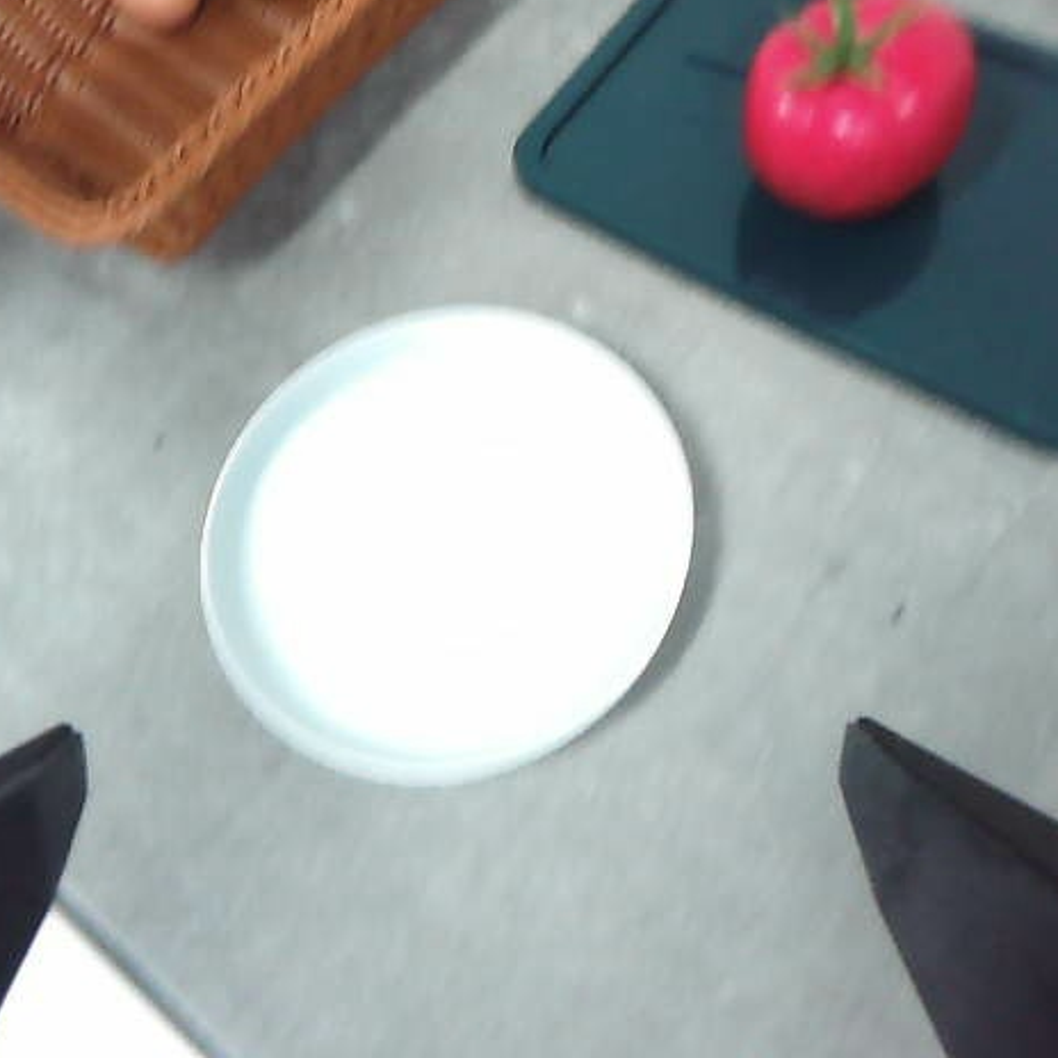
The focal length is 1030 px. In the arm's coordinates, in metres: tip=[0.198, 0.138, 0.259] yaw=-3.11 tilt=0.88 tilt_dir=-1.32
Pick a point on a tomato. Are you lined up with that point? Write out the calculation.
Tomato: at (858, 96)
Spot straight below the gripper: (651, 933)
Offset right in the image: about 0.098 m
Offset up in the image: about 0.260 m
Image right, in the arm's axes = (cos(yaw), sin(yaw)) = (cos(-3.11), sin(-3.11)) = (-1.000, -0.032)
Image up, in the arm's axes = (-sin(yaw), cos(yaw)) = (0.032, -1.000)
Move = offset right * image right + offset up * image up = 0.098 * (-1.000, -0.032) + 0.260 * (0.032, -1.000) = (-0.090, -0.263) m
New position = tip + move = (0.198, 0.138) + (-0.090, -0.263) = (0.108, -0.125) m
Length of the move = sqrt((-0.090)^2 + (-0.263)^2) = 0.278 m
Lined up (within 0.02 m)? 0.278 >= 0.02, so no
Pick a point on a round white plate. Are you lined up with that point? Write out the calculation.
Round white plate: at (450, 539)
Spot straight below the gripper: (651, 933)
Offset right in the image: about -0.064 m
Offset up in the image: about 0.139 m
Image right, in the arm's axes = (cos(yaw), sin(yaw)) = (cos(-3.11), sin(-3.11)) = (-1.000, -0.032)
Image up, in the arm's axes = (-sin(yaw), cos(yaw)) = (0.032, -1.000)
Move = offset right * image right + offset up * image up = -0.064 * (-1.000, -0.032) + 0.139 * (0.032, -1.000) = (0.068, -0.137) m
New position = tip + move = (0.198, 0.138) + (0.068, -0.137) = (0.266, 0.001) m
Length of the move = sqrt(0.068^2 + (-0.137)^2) = 0.153 m
Lined up (within 0.02 m)? 0.153 >= 0.02, so no
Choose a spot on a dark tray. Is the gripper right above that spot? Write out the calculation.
Dark tray: at (993, 306)
Spot straight below the gripper: (651, 933)
Offset right in the image: about 0.143 m
Offset up in the image: about 0.212 m
Image right, in the arm's axes = (cos(yaw), sin(yaw)) = (cos(-3.11), sin(-3.11)) = (-1.000, -0.032)
Image up, in the arm's axes = (-sin(yaw), cos(yaw)) = (0.032, -1.000)
Move = offset right * image right + offset up * image up = 0.143 * (-1.000, -0.032) + 0.212 * (0.032, -1.000) = (-0.136, -0.217) m
New position = tip + move = (0.198, 0.138) + (-0.136, -0.217) = (0.062, -0.079) m
Length of the move = sqrt((-0.136)^2 + (-0.217)^2) = 0.256 m
Lined up (within 0.02 m)? 0.256 >= 0.02, so no
